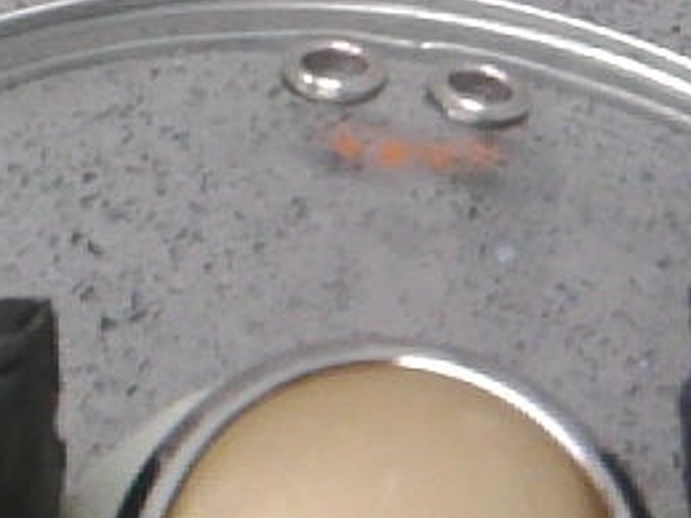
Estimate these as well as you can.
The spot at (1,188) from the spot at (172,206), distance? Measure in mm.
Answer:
27 millimetres.
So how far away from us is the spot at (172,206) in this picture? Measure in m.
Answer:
0.21 metres.
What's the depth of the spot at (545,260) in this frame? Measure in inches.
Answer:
8 inches.
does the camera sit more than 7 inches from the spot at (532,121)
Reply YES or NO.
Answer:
YES.
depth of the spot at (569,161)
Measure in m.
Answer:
0.23 metres.
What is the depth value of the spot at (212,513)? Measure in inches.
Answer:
5 inches.
